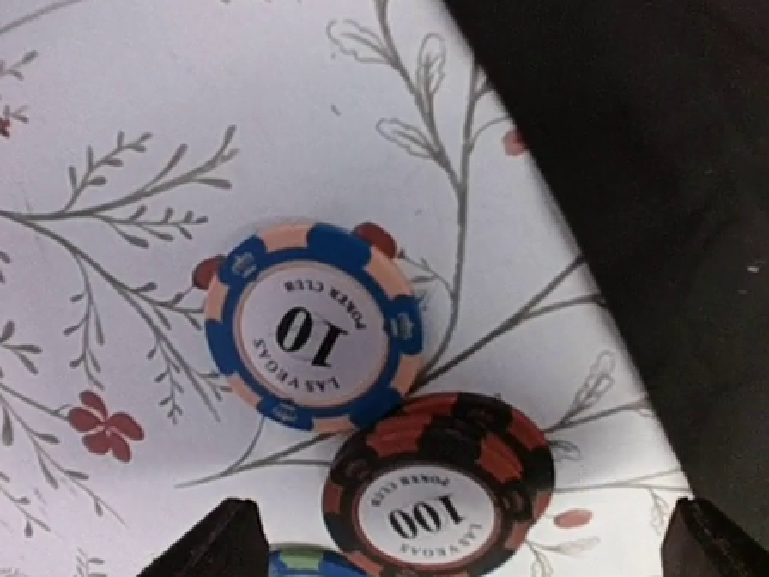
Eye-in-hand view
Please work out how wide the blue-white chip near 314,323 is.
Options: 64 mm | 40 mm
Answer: 40 mm
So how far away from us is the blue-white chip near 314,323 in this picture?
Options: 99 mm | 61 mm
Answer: 99 mm
